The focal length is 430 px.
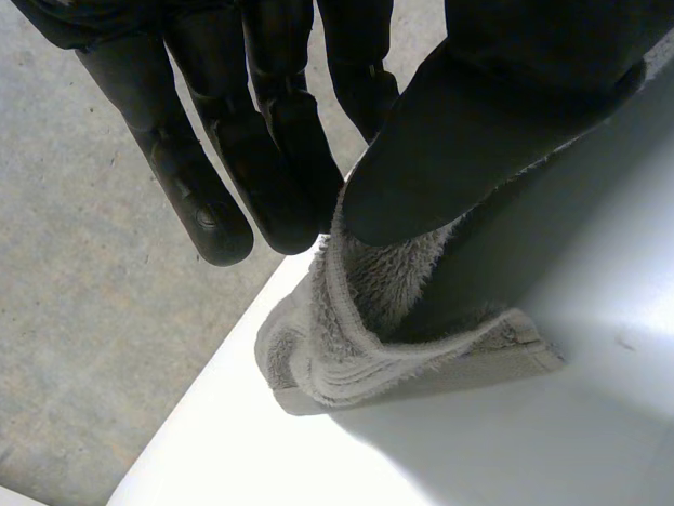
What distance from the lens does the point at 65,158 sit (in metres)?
0.530

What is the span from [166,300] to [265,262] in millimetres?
146

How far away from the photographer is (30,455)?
1.739 ft

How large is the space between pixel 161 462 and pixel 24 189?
0.371 meters

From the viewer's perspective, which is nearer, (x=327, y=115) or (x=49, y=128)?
(x=49, y=128)

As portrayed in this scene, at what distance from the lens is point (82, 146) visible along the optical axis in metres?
0.536

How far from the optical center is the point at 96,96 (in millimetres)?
540

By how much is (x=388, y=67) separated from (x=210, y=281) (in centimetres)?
44.2

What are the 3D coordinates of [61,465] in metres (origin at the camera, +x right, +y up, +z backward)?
(-0.357, -0.275, -0.542)

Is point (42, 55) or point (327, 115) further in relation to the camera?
point (327, 115)

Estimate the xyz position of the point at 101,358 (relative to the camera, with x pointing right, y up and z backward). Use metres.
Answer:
(-0.310, -0.139, -0.553)

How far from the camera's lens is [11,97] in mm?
507

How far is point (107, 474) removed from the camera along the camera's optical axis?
56.2 centimetres

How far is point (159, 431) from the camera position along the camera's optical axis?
57.4 centimetres

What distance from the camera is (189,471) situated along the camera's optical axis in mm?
432

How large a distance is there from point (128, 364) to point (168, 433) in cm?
10.5

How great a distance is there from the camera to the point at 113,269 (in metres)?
0.554

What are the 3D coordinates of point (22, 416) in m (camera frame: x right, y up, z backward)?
(-0.394, -0.205, -0.525)

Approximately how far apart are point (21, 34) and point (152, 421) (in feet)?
1.686

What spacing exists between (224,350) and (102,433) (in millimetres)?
191
